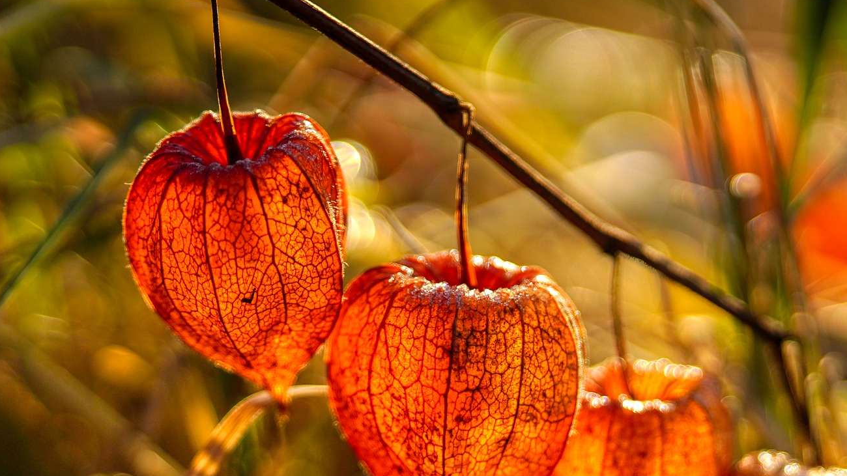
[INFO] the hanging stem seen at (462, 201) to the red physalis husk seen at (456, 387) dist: 3 centimeters
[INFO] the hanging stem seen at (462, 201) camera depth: 20 centimeters
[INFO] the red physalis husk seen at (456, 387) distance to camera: 19 centimeters
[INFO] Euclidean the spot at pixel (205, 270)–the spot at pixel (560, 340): 6 centimeters
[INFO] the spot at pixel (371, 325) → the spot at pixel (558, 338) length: 3 centimeters
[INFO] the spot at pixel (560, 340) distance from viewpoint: 19 centimeters
